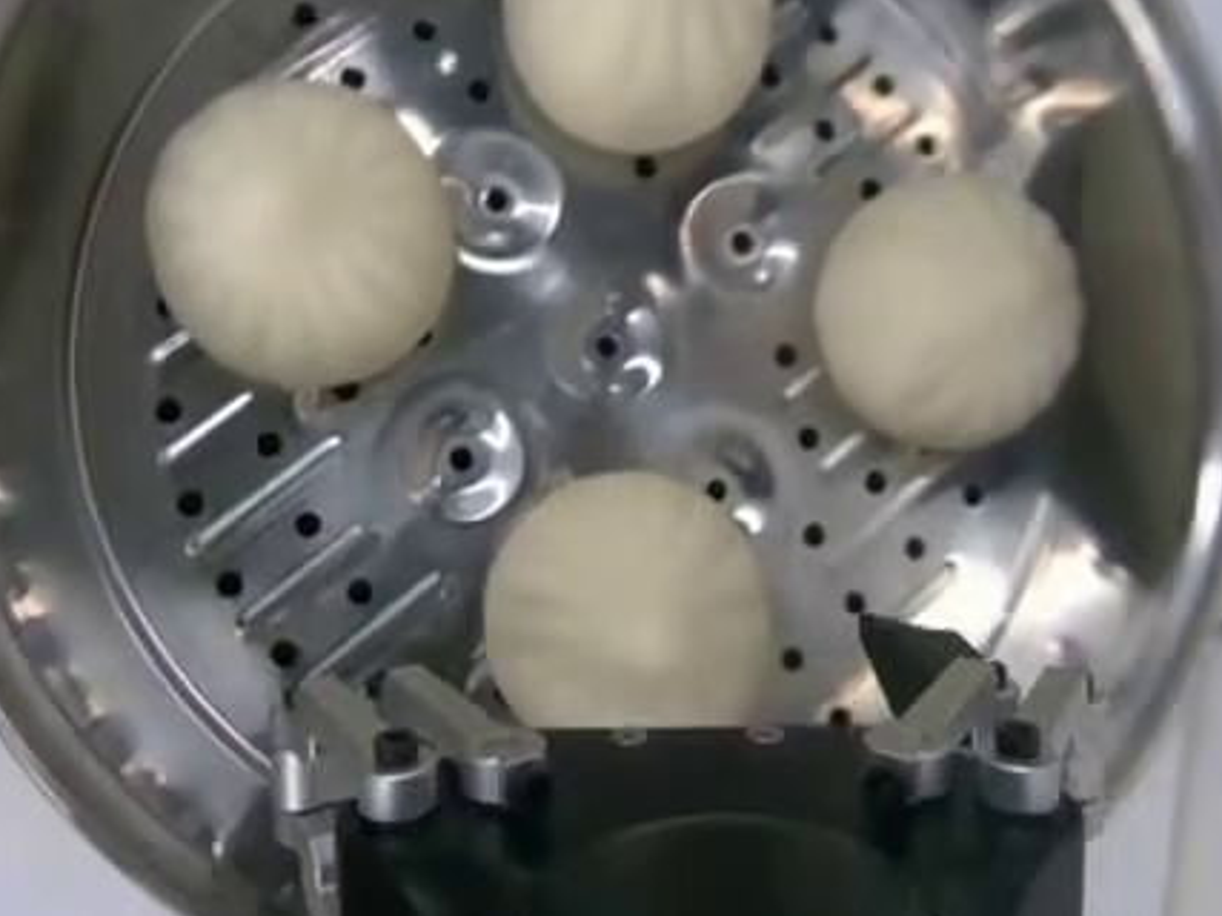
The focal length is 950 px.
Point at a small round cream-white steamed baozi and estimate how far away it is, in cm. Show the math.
Position in the image: (301, 247)
Edges: (147, 234), (453, 234)
Apparent size = 453 - 147 = 306 px
True size: about 6.9 cm
Depth = focal length * true size / apparent size = 950 * 6.9 / 306 = 21.4 cm
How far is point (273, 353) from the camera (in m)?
0.220
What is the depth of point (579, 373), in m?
0.264
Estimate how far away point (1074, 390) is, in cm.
25.8
